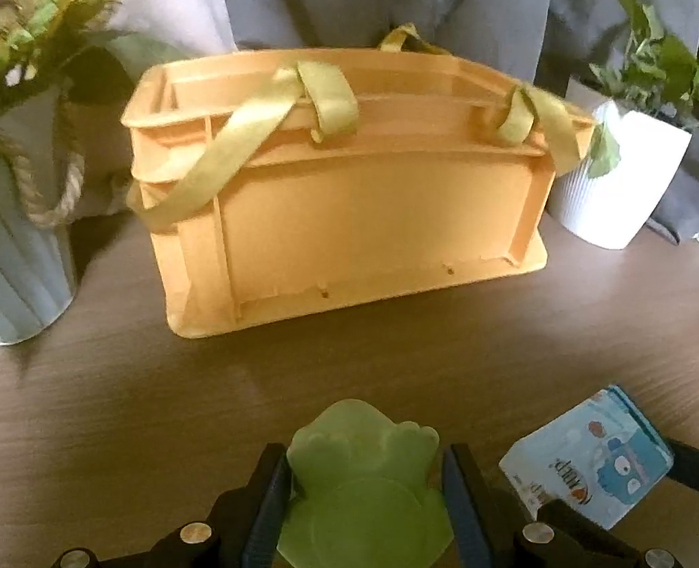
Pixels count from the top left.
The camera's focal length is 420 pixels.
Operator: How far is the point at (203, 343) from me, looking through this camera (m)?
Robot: approx. 0.249 metres
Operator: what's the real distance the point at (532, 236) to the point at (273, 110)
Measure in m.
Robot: approx. 0.211 metres
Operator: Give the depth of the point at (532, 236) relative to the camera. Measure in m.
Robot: approx. 0.294 metres
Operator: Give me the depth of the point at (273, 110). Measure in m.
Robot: approx. 0.170 metres
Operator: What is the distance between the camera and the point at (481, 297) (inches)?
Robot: approx. 11.8 inches
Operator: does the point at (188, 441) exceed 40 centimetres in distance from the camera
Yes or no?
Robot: no
